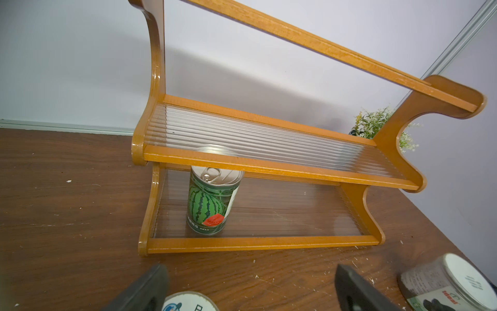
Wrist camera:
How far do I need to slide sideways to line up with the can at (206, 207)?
left 6.0cm
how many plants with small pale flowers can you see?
there's just one.
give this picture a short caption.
watermelon can on a small wooden rack
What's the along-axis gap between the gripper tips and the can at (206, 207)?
13.7cm
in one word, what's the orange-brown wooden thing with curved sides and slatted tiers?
shelf
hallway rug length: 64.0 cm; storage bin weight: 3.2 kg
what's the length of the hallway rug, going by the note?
64.0 cm
